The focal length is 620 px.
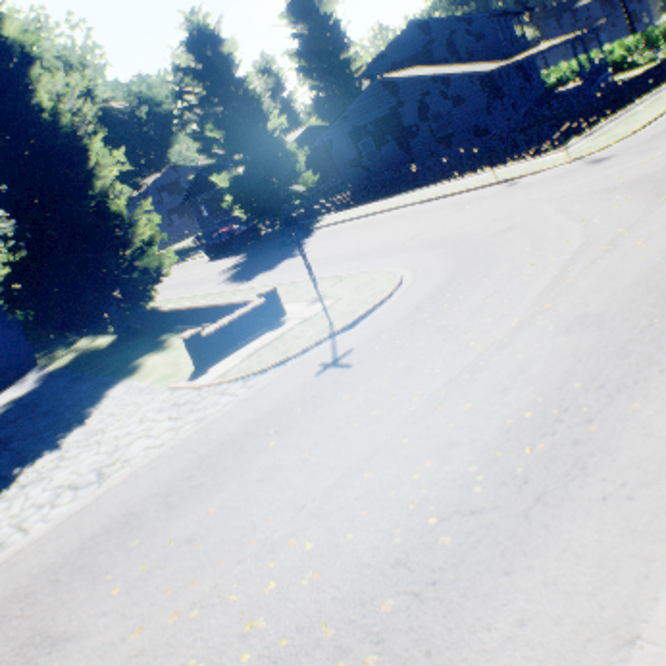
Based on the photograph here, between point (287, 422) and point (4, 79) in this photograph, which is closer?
point (287, 422)

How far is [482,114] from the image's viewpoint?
34334 millimetres

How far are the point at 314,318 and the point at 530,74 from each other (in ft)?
133

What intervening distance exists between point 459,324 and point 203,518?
18.5 ft

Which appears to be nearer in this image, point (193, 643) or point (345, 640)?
point (345, 640)

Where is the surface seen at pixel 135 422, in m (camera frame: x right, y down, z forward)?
(-4.29, 1.84, 13.73)

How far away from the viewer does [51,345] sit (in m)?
32.0

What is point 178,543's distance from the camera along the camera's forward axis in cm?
838

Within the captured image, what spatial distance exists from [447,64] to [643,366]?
39.0 metres

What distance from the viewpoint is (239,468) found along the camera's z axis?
9.66m

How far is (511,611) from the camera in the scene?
5.43 m

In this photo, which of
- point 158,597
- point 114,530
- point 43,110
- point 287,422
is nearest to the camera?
point 158,597

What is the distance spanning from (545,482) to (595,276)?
567cm

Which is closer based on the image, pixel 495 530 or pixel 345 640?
pixel 345 640

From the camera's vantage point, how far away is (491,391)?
8.78 meters

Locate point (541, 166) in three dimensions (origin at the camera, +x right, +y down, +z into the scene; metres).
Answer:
(7.97, -6.44, 23.16)

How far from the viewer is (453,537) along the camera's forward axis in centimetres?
646

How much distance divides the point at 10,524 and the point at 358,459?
6.60 meters

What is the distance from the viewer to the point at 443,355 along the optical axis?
34.7 feet

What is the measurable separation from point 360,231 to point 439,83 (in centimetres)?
1404

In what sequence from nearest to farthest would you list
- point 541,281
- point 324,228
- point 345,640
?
point 345,640, point 541,281, point 324,228

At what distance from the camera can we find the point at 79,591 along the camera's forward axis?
8.26 meters

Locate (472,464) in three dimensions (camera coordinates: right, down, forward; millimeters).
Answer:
(1555, 1406, 7420)
